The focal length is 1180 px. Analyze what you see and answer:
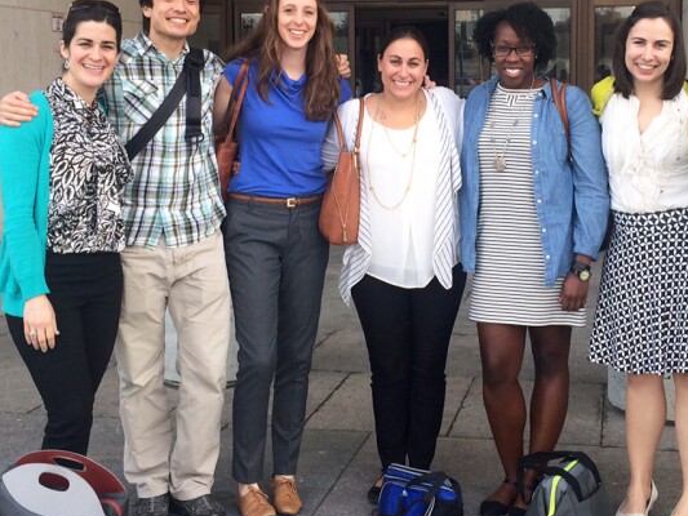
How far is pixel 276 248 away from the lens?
14.4ft

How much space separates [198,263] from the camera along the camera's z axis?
4265 millimetres

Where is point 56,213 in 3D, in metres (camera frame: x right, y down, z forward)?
(-0.93, -0.14, 3.87)

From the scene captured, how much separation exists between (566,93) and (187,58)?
1.36m

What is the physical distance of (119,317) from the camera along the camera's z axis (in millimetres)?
4211

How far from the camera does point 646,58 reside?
13.3 feet

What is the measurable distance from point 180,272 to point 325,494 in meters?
1.16

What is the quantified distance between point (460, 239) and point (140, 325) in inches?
47.7

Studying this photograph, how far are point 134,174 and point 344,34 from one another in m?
9.66

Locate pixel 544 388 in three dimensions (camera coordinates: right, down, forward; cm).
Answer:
(76, 50, 448)

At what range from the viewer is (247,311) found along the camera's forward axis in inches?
173

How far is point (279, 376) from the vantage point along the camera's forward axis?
4609mm

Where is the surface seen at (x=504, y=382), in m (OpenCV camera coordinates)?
(0.61, 0.47, 4.49)

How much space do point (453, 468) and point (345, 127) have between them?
1.61m

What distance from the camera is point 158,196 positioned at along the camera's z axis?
13.8 feet

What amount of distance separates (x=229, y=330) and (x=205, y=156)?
0.66 meters

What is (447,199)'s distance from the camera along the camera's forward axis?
4.36 m

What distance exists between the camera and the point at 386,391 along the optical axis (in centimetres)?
461
